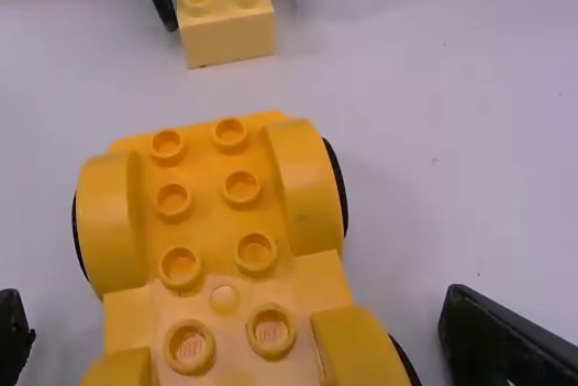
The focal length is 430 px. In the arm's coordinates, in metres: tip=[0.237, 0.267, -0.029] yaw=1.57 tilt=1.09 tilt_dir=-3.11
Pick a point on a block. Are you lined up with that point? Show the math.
Block: pixel (223, 1)
Spot straight below the gripper: (234, 312)
Error right in the picture ≈ -0.002 m
Error up in the picture ≈ 0.099 m
Picture right, in the arm's axes = (cos(yaw), sin(yaw)) = (cos(1.57), sin(1.57)) = (0.001, 1.000)
Picture up, in the arm's axes = (-sin(yaw), cos(yaw)) = (-1.000, 0.001)
Move = error right · picture right + error up · picture up = -0.002 · (0.001, 1.000) + 0.099 · (-1.000, 0.001) = (-0.099, -0.002) m
Goal = tip + move = (0.237, 0.267) + (-0.099, -0.002) = (0.138, 0.265) m
Length of the move = √((-0.099)² + (-0.002)²) = 0.099 m
Lined up (within 0.02 m)? 0.099 ≥ 0.02, so no
